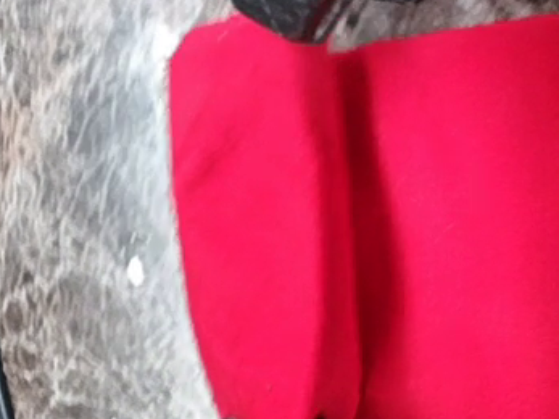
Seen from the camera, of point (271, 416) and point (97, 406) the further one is point (97, 406).
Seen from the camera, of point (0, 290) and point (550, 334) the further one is point (0, 290).
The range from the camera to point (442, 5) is 3.8 in.
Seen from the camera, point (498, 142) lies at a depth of 3.5 in.
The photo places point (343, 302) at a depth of 3.3 in.
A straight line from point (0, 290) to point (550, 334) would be 4.5 in long.
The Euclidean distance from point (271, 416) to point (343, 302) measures 0.9 in.
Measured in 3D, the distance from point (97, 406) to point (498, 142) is 3.7 in.
